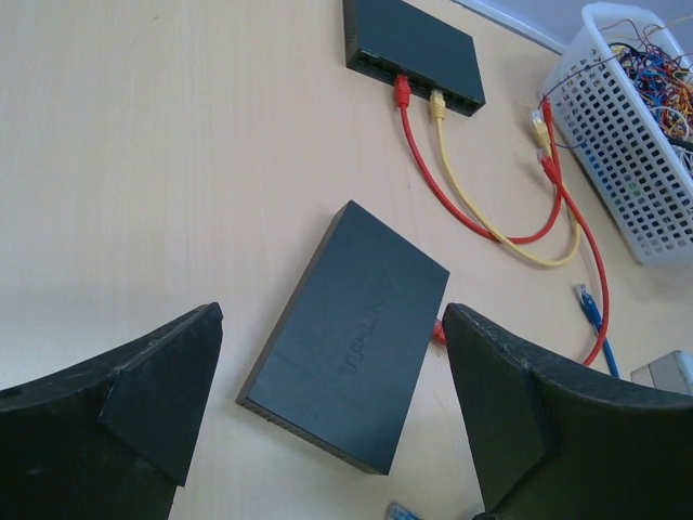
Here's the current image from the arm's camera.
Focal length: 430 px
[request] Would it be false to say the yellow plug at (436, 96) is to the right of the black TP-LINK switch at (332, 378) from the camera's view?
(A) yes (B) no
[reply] (B) no
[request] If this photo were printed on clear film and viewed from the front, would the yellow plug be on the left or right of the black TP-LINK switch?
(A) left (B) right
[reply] (B) right
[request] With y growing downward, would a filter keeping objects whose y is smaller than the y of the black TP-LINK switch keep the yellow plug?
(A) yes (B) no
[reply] (A) yes
